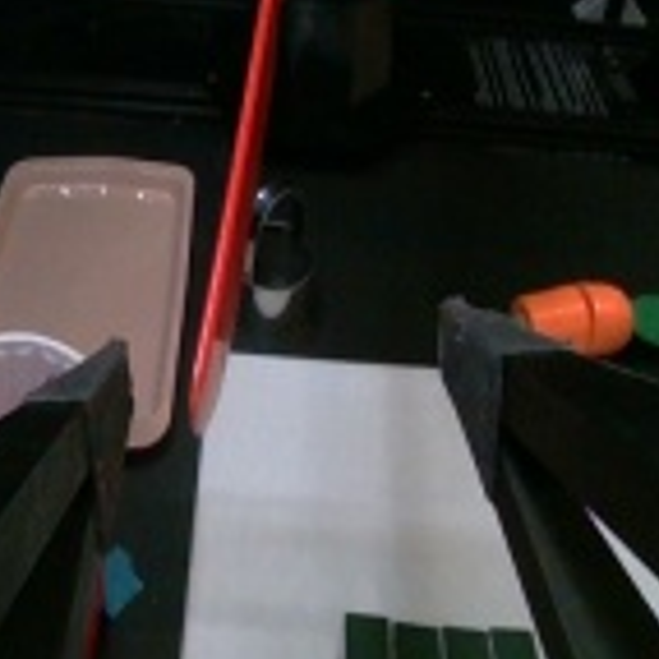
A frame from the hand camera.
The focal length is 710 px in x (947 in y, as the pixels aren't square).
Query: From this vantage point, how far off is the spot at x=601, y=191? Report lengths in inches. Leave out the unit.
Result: 25.5
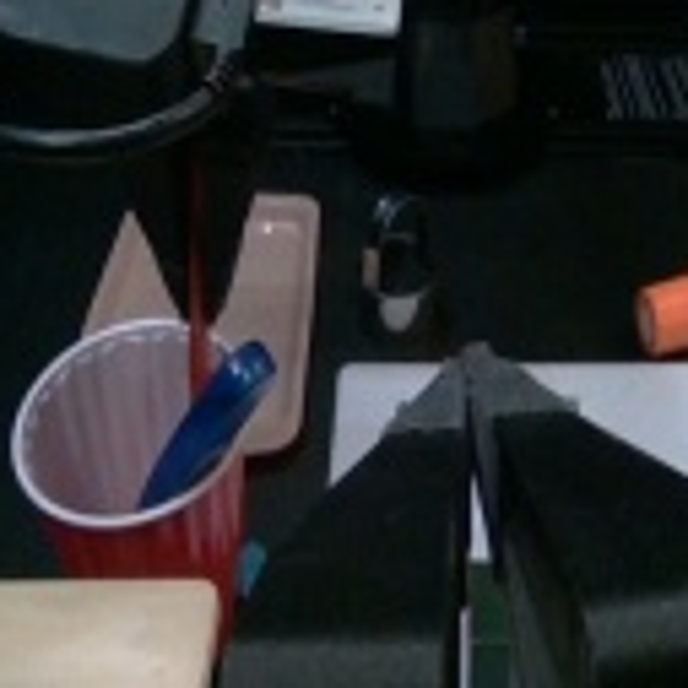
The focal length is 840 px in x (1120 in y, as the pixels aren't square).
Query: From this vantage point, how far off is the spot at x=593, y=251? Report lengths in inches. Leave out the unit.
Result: 25.6
